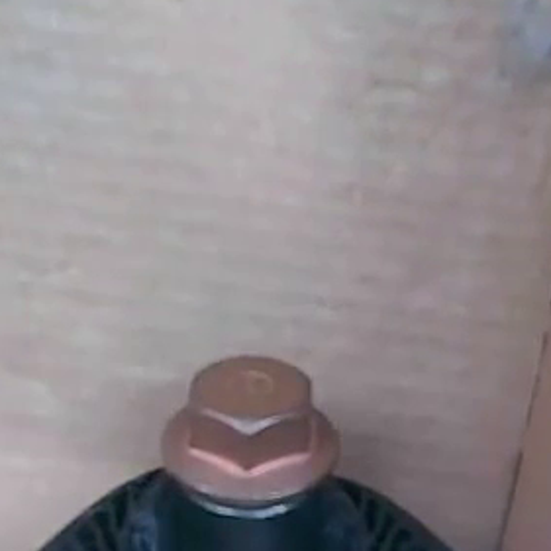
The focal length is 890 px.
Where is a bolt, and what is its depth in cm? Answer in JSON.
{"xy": [250, 444], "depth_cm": 10.3}
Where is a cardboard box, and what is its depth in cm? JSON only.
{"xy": [75, 134], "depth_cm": 13.4}
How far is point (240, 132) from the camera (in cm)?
13.2
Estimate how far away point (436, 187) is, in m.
0.131
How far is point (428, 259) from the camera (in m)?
0.133
